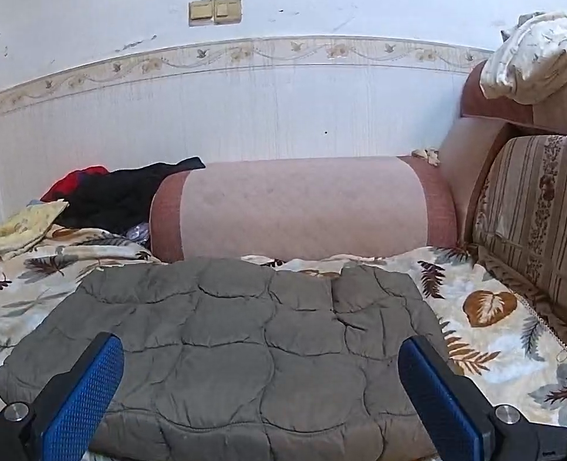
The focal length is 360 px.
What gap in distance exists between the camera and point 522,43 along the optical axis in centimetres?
60.4

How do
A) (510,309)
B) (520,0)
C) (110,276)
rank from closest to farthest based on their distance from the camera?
(110,276) → (510,309) → (520,0)

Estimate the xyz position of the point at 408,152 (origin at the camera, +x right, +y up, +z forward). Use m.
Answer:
(0.412, 0.254, 1.122)

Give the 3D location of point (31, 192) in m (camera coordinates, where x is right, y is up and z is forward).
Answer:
(-0.984, 0.155, 1.161)

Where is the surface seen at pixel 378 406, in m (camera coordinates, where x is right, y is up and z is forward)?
(0.089, -0.161, 0.297)

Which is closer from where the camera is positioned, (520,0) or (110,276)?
(110,276)

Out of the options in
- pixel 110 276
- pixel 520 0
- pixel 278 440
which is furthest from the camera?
pixel 520 0

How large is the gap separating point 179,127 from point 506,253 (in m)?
1.005

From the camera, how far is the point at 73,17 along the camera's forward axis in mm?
970

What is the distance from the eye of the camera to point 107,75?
1043 mm

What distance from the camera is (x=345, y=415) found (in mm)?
289

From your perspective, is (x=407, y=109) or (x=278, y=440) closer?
(x=278, y=440)

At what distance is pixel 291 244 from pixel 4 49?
1.364m

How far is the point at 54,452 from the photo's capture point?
2.47 inches

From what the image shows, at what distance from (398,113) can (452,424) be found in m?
1.140

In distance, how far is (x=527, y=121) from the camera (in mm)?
700

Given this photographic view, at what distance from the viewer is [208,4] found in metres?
0.981

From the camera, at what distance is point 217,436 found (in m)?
0.272

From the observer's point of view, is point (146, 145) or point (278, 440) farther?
point (146, 145)

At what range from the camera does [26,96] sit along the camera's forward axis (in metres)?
1.050

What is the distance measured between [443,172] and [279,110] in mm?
535

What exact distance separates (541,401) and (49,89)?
1568 millimetres

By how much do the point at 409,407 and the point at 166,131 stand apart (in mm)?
1069
